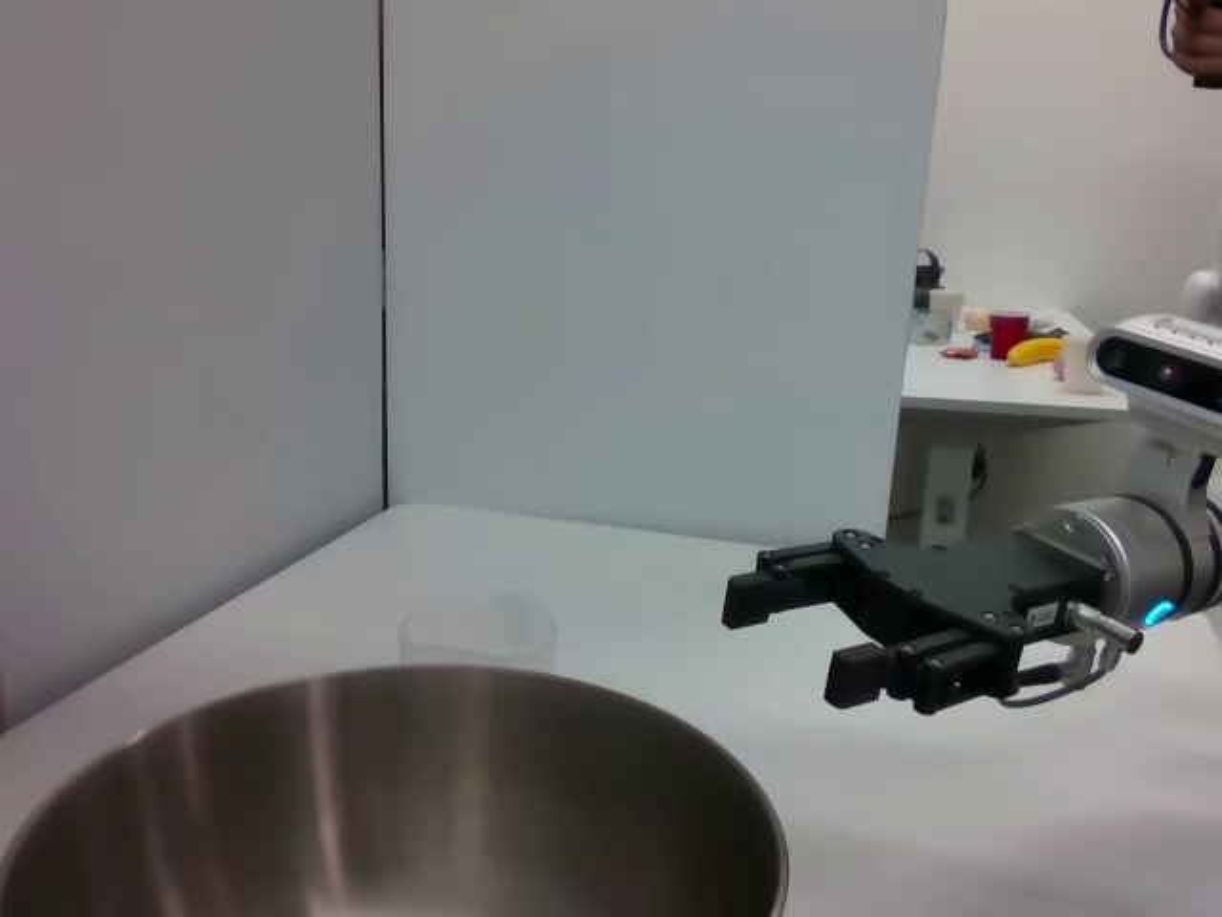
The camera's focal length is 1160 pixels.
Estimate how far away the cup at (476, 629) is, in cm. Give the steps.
Physical span ≈ 6.9 cm
Edges: (400, 625), (556, 634)
Span in pixels = sqrt((556 - 400)^2 + (634 - 625)^2) = 156 px
Depth = focal length * physical span / span in pixels = 1160 * 6.9 / 156 = 51.3 cm
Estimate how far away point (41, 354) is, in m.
0.570
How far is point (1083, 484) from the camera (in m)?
1.772
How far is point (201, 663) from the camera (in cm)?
65.0
